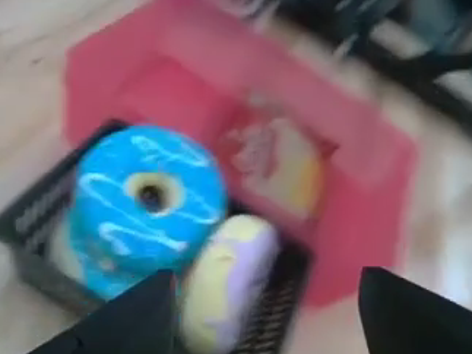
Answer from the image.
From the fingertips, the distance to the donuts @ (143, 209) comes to 143mm.
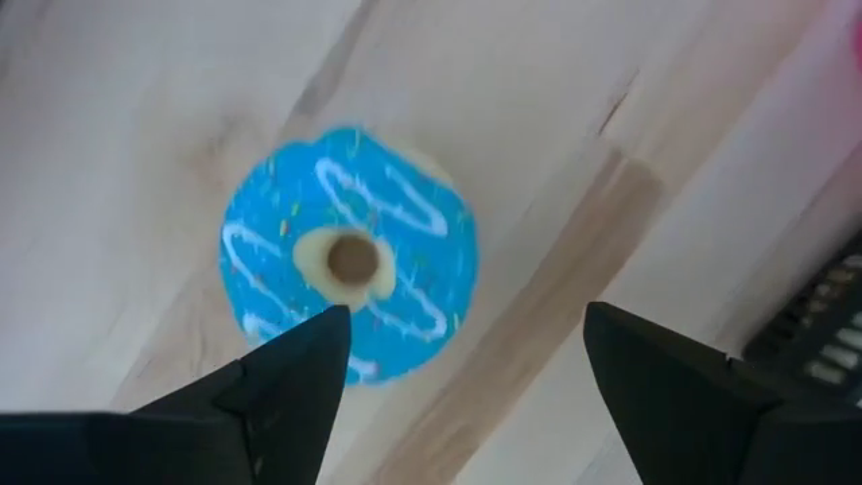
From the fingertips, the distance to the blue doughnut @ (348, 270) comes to 47mm.
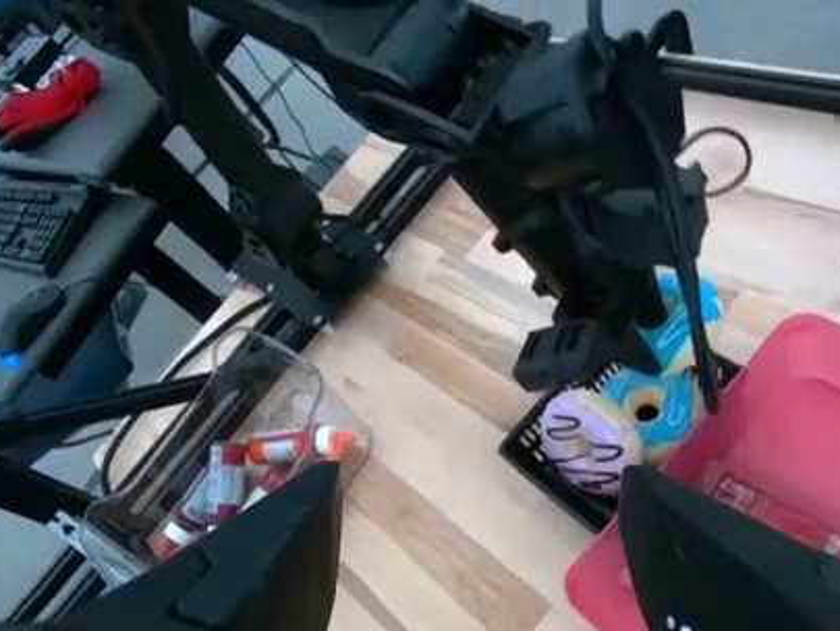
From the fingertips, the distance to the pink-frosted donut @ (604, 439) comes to 386mm.
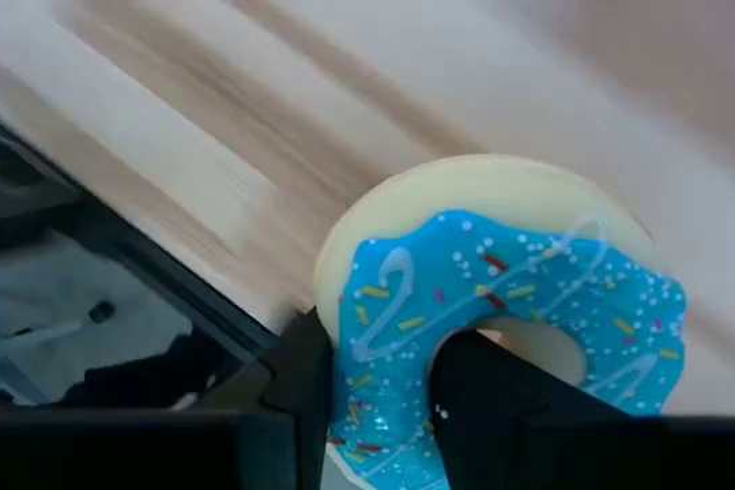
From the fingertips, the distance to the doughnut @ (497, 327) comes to 32mm.
